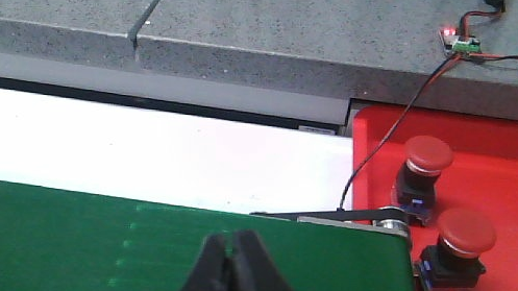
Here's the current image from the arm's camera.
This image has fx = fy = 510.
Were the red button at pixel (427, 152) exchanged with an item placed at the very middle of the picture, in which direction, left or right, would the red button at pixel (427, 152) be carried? left
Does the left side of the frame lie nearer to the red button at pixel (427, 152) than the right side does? no
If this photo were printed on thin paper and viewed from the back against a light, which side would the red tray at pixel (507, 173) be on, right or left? left
